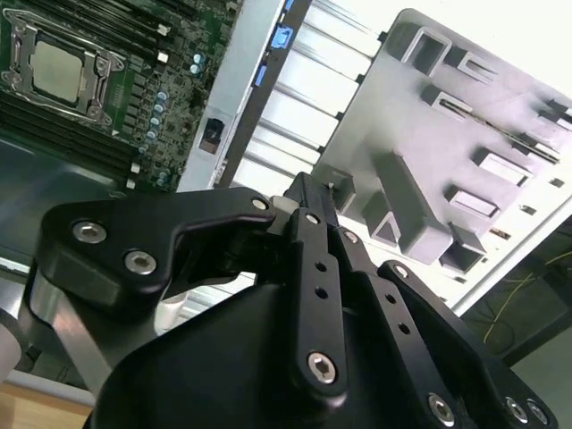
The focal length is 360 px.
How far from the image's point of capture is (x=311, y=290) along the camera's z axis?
86 millimetres

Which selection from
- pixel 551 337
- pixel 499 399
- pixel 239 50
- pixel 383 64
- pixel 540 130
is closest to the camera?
pixel 499 399

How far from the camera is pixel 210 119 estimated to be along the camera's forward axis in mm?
187

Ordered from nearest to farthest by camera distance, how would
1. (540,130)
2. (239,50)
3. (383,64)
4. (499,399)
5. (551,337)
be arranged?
(499,399)
(239,50)
(383,64)
(540,130)
(551,337)

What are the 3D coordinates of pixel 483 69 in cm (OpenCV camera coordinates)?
(16.8, -12.1, 29.7)

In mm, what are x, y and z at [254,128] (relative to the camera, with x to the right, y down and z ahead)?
(-29, -81, 344)

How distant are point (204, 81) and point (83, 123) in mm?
131

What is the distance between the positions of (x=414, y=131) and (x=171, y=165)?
0.250 meters

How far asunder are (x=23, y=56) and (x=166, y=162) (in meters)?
0.150

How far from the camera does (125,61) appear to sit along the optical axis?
1.028 ft

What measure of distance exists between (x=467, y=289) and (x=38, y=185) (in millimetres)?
511

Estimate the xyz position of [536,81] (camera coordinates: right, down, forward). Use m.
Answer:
(0.232, -0.120, 0.322)

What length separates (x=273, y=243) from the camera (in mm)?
116

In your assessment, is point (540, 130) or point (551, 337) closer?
point (540, 130)

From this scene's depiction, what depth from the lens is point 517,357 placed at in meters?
1.750

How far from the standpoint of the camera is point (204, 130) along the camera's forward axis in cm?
19.0

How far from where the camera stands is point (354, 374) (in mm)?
77

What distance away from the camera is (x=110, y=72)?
12.52 inches

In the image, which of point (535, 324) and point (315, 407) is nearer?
point (315, 407)

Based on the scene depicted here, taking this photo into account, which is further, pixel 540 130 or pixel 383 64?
pixel 540 130

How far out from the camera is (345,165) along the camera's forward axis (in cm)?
37.5

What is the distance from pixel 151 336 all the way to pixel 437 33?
0.298 meters

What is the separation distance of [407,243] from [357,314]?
0.573 ft
